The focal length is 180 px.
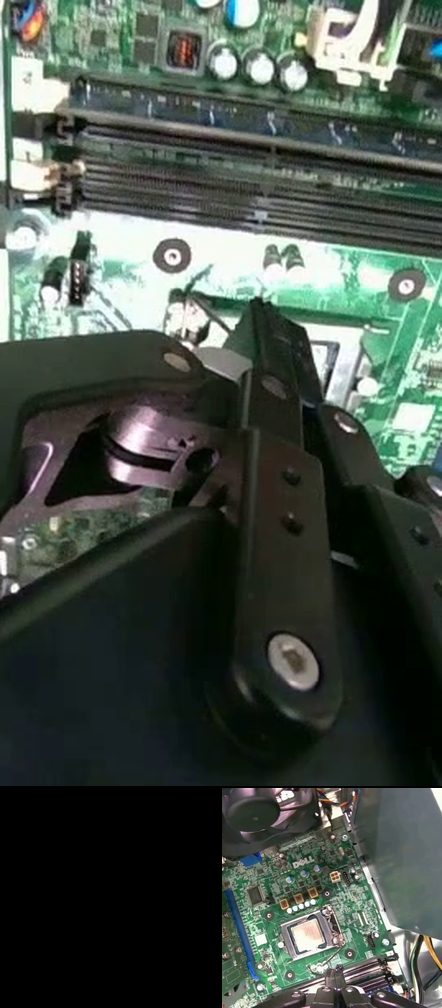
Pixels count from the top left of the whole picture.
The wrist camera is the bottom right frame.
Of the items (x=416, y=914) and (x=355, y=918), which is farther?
(x=355, y=918)

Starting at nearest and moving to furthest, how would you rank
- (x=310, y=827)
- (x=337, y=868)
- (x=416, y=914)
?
(x=416, y=914) < (x=310, y=827) < (x=337, y=868)

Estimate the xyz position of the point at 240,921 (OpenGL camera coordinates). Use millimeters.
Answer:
(-111, -29, -214)

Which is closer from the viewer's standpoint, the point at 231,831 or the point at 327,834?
the point at 231,831

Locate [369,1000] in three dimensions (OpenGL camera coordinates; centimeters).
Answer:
(2.0, -5.4, -9.5)

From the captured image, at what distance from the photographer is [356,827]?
0.212 meters

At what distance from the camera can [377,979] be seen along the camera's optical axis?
0.203 meters

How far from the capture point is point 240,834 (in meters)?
0.148

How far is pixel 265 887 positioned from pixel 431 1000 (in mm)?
239

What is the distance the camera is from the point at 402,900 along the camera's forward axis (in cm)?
15.5

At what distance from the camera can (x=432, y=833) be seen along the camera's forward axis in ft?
0.283

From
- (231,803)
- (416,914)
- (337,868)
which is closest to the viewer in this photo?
(231,803)

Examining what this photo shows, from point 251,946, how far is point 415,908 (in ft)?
0.609

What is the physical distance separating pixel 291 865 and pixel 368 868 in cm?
9.5

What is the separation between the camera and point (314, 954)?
213mm

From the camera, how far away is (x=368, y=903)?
21.6 cm

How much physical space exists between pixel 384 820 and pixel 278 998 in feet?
0.430

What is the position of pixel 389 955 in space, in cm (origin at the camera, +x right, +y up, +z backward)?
(6.4, -6.3, -20.2)

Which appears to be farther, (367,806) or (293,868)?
(293,868)

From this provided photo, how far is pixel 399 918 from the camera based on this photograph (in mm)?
182

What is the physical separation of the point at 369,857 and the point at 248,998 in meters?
0.220

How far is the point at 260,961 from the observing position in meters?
0.213

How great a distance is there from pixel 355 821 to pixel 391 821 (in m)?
0.090
